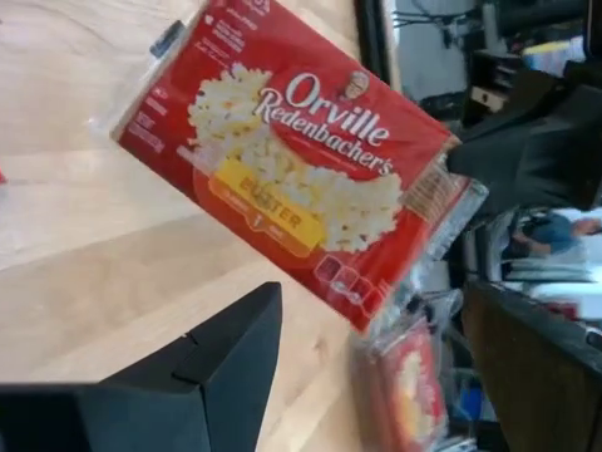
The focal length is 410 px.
Input: displacement to the popcorn bag located at 258,119, fingertip origin, gripper axes
Answer in cm. Reply in plain English.
Output: The gripper-frame move from the fingertips to the popcorn bag located at 258,119 is 4.3 centimeters to the left, 4.0 centimeters up and 8.9 centimeters forward.
